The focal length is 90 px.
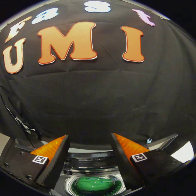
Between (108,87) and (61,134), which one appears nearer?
(108,87)

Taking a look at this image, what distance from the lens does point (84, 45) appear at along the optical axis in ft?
1.486

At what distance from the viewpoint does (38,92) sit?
58.8cm

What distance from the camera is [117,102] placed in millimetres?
649

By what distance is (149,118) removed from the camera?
751 millimetres

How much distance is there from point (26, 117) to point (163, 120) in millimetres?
1581

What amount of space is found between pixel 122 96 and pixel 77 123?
1.561 feet

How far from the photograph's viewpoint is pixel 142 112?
0.713 m

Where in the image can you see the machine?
[90,163]

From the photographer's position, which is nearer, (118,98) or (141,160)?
(141,160)

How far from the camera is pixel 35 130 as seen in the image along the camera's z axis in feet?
3.192

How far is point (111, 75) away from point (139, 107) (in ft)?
1.239

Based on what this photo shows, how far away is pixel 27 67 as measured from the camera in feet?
1.565

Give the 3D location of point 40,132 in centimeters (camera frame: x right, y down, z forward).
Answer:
(-80.5, 56.7, 99.0)

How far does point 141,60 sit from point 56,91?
653 mm

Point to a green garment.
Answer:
[93,183]

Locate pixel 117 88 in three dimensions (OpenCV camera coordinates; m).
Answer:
(0.134, -0.074, 0.599)

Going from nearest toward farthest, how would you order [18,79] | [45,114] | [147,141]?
[18,79]
[45,114]
[147,141]

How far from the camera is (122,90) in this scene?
1.987 feet
